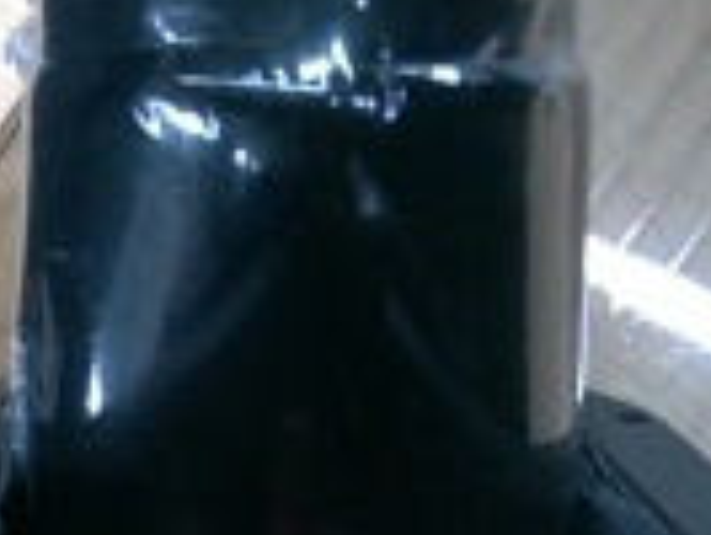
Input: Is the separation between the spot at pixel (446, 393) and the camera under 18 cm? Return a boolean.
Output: true
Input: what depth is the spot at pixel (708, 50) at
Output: 24.4 cm
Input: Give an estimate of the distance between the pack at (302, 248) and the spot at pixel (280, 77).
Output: 1.1 cm
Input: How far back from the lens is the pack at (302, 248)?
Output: 7.6 cm
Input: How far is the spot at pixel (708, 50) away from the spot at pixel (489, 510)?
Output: 18.4 cm
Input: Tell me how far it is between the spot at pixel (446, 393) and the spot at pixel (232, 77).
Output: 2.5 cm
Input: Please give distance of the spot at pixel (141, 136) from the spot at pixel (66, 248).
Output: 0.9 cm
